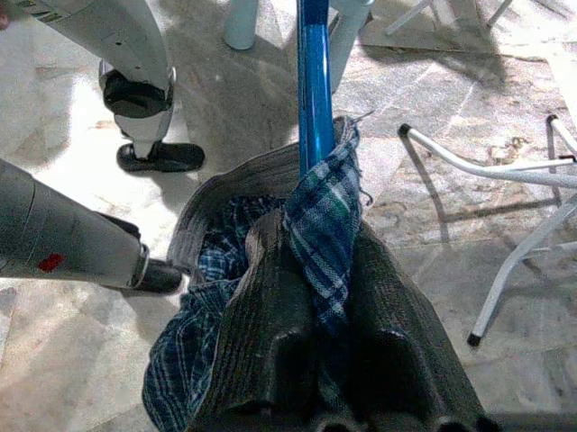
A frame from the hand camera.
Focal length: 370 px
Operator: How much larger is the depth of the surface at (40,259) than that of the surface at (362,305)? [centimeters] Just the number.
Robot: 23.2
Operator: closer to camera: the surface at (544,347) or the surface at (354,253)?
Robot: surface at (354,253)
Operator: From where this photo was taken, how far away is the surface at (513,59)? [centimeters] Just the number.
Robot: 118.0
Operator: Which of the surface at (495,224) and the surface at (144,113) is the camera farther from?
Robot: surface at (495,224)
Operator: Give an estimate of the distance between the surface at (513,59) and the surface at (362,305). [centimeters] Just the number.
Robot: 142.4
